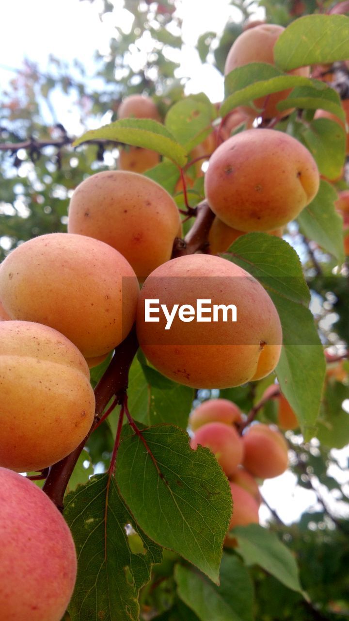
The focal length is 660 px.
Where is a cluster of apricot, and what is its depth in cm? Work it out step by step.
Position in the image: (239, 454)
Opposite edges: (215, 399), (258, 521)
Apparent span = √((258 - 215)² + (521 - 399)²) = 129 px
True span ≈ 8.2 cm
Distance = focal length · true span / apparent span = 660 · 8.2 / 129 = 42.0 cm
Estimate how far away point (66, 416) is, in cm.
17.1
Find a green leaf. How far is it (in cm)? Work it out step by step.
Position in the image: (293, 320)
Opposite edges: (261, 233), (311, 434)
Apparent span = √((311 - 261)² + (434 - 233)²) = 207 px
True span ≈ 7.8 cm
Distance = focal length · true span / apparent span = 660 · 7.8 / 207 = 24.9 cm
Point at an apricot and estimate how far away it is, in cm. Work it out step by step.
Position in the image: (213, 338)
Opposite edges: (145, 284), (275, 366)
Apparent span = √((275 - 145)² + (366 - 284)²) = 154 px
True span ≈ 4.6 cm
Distance = focal length · true span / apparent span = 660 · 4.6 / 154 = 19.7 cm
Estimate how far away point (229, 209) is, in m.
0.255
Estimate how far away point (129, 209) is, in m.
0.235
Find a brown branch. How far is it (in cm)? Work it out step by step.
Position in the image: (103, 399)
Opposite edges: (51, 500), (134, 328)
Apparent span = √((134 - 51)² + (500 - 328)²) = 191 px
True span ≈ 5.8 cm
Distance = focal length · true span / apparent span = 660 · 5.8 / 191 = 20.0 cm
